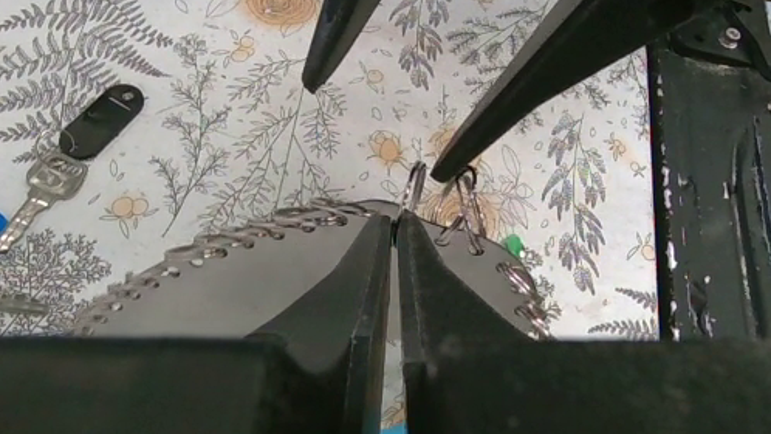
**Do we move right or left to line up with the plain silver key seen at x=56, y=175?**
Should be left.

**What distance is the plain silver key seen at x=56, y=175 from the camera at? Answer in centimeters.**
About 28.3 cm from the camera.

